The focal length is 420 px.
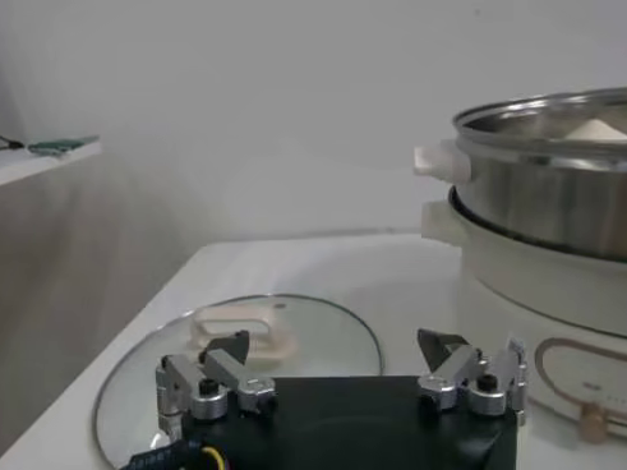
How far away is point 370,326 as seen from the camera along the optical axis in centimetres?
47.5

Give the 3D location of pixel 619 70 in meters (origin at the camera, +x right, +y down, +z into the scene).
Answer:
(0.430, -0.229, 0.584)

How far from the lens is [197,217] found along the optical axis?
0.762 metres

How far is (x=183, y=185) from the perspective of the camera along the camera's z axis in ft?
2.441

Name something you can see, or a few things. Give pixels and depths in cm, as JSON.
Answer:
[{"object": "cover", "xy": [285, 336], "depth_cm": 42.0}]

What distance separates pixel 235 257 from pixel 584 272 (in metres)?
0.519

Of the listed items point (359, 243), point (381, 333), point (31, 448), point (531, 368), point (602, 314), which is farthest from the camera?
point (359, 243)

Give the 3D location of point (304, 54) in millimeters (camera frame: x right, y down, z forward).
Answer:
(-13, -273, 636)

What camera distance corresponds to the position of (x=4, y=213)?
2.675ft

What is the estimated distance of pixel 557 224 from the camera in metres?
0.269

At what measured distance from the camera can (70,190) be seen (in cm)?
77.9

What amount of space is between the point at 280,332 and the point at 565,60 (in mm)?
546

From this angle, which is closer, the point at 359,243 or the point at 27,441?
the point at 27,441

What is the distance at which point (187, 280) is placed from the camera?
24.88 inches

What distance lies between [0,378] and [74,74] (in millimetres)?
760

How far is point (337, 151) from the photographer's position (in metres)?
0.684

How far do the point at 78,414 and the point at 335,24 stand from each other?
58.4 centimetres

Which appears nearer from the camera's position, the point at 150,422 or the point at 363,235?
the point at 150,422
